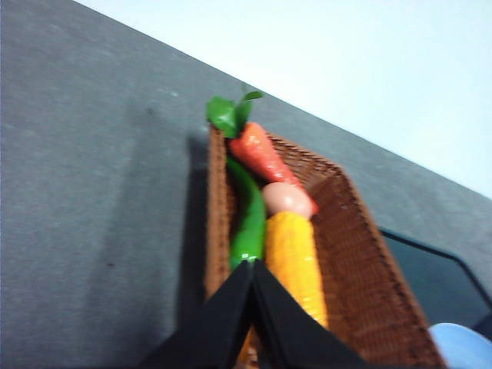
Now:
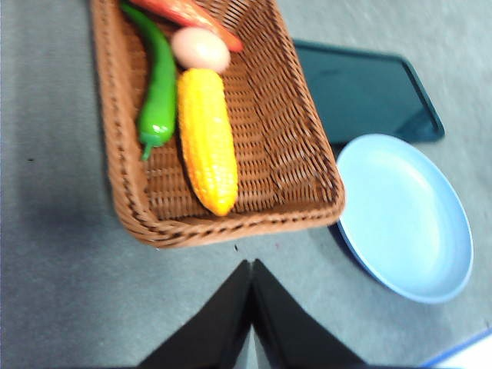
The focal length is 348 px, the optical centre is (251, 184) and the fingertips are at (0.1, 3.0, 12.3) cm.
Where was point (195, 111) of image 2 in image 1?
[287, 246]
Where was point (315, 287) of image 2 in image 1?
out of view
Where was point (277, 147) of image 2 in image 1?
[357, 311]
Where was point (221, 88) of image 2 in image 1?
[310, 231]
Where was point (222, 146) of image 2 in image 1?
[314, 285]
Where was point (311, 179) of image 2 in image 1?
[406, 354]
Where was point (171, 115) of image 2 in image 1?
[259, 249]
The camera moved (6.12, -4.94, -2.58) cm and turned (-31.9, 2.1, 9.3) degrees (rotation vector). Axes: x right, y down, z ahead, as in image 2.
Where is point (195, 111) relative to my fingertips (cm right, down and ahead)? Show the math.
In image 1: (287, 246)
Lens distortion: small
Without the rotation = (287, 246) rotated by (31.9, -2.1, -9.3) degrees = (269, 40)
Disparity in x = 269 - 195 = 74 px
Pixels from centre = 269 - 251 = 18 px
Depth = (focal length · move right - pixels from centre · move ahead) / disparity = (348 · 6.12 - 18 · (-2.58)) / 74 = (2129.76 - (-46.44)) / 74 = 2176.2 / 74 = 29.4 cm
Right of the camera = (x - centre x) · depth / focal length = (195 - 251) · 29.4 / 348 = -4.7 cm
Down from the camera = (y - centre y) · depth / focal length = (111 - 184) · 29.4 / 348 = -6.2 cm
Offset = (right, down, depth) - fingertips = (-4.7, -6.2, 29.4) - (0.1, 3.0, 12.3) = (-4.8, -9.2, 17.1) cm
Would the fingertips close on that exact spot? no
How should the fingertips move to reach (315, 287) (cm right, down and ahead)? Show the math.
In image 1: out of view, so can't triangulate
Depth by eye ≈ 33.6 cm
Right of the camera = (x - centre x) · depth / focal length = (315 - 251) · 33.6 / 348 = 6.2 cm
Down from the camera = (y - centre y) · depth / focal length = (287 - 184) · 33.6 / 348 = 9.9 cm
Offset = (right, down, depth) - fingertips = (6.2, 9.9, 33.6) - (0.1, 3.0, 12.3) = (6.1, 6.9, 21.3) cm
Would the fingertips close on that exact spot? no
